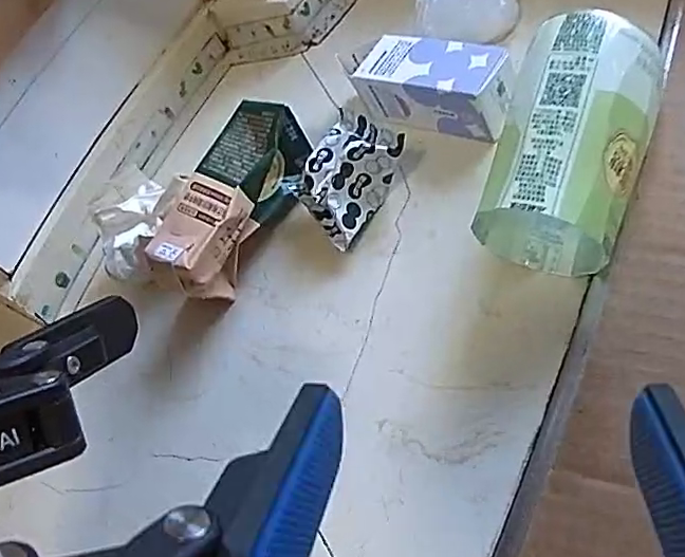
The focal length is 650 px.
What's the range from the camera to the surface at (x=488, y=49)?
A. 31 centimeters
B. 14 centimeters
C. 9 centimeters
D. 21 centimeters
A.
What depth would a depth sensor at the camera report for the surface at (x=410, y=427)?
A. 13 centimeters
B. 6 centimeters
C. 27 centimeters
C.
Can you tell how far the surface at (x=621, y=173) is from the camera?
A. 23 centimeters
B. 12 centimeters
A.
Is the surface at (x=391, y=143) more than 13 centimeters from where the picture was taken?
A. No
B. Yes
B.
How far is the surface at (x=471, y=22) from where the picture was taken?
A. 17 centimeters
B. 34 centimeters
B.
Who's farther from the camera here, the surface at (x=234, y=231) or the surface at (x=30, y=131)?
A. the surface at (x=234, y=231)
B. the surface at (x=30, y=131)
B.
